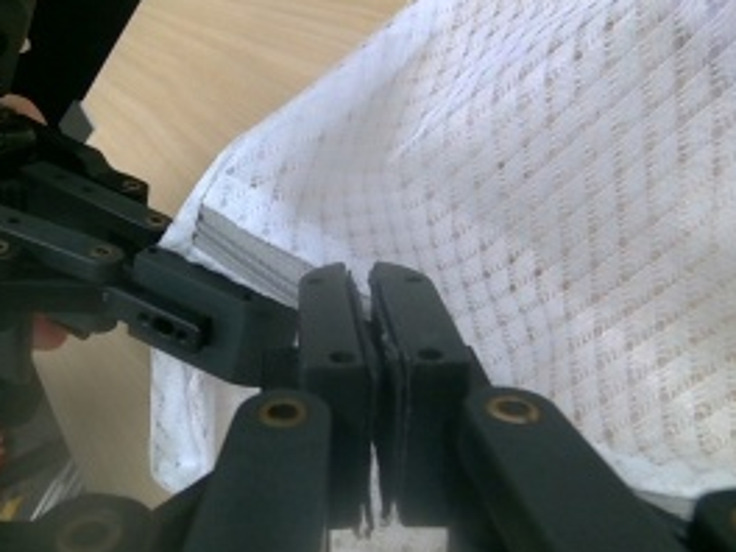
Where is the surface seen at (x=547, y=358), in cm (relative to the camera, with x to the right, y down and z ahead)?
(4.7, 2.2, 16.7)

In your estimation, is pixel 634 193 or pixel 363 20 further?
pixel 363 20

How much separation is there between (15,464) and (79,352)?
1.199m

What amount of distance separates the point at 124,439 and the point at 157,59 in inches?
8.77

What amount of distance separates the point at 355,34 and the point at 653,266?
155 mm

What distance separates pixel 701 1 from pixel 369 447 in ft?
0.453

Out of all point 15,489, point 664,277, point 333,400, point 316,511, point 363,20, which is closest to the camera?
point 316,511

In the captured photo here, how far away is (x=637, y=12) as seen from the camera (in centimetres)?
16.1

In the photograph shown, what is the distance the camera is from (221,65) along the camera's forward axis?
0.308 meters

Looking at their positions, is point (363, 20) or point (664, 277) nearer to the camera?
point (664, 277)

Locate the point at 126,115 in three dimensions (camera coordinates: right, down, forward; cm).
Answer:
(-14.8, -9.8, 35.8)

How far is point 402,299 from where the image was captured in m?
0.093

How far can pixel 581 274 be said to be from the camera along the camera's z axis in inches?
6.58

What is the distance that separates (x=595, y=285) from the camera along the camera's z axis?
165mm

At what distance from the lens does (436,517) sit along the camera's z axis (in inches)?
3.19

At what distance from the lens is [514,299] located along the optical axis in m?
0.177

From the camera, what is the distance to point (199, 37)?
0.331m

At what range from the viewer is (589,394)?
159mm

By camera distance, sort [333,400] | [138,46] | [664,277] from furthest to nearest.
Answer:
[138,46] → [664,277] → [333,400]

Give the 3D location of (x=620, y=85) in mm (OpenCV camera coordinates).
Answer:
(64, -49, 162)

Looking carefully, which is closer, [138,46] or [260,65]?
[260,65]

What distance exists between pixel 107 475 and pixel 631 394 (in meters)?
0.229

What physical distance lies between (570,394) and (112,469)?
211 millimetres
